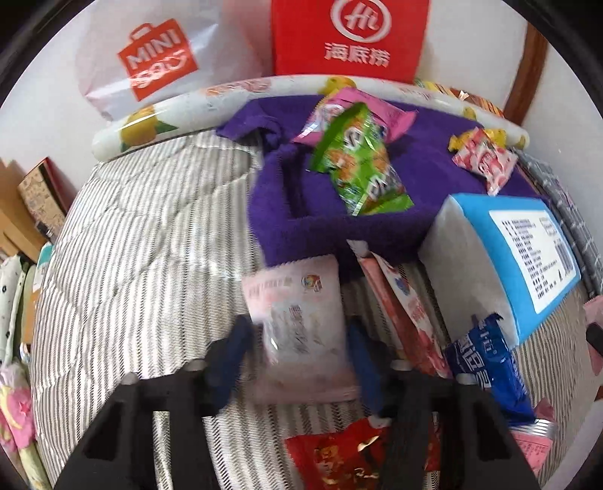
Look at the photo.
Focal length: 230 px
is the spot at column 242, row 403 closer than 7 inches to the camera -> yes
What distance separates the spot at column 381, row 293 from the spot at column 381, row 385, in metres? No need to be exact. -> I get 0.04 metres.
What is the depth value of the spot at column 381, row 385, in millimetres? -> Estimated at 67 millimetres.
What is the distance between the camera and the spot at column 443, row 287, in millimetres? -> It's 122 millimetres away.
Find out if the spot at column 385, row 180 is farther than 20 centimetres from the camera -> no
